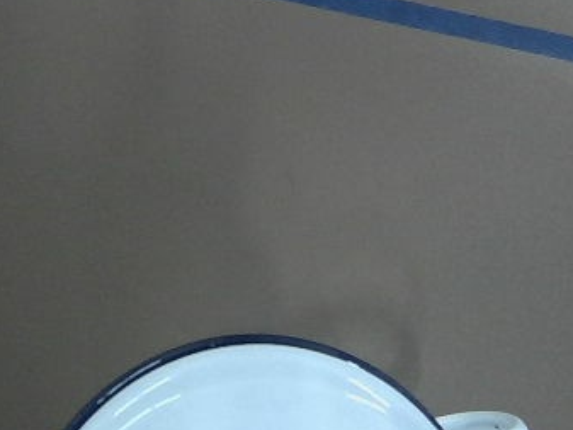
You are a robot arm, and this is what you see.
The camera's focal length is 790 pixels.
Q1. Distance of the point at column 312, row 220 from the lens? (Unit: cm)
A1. 29.5 cm

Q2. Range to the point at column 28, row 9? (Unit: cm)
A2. 29.4 cm

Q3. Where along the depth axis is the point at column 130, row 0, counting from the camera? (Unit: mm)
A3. 297 mm

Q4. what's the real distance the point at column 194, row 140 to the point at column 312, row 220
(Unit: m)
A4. 0.053 m

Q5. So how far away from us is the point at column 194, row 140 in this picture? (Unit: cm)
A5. 29.4 cm

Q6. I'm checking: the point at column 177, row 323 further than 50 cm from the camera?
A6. no

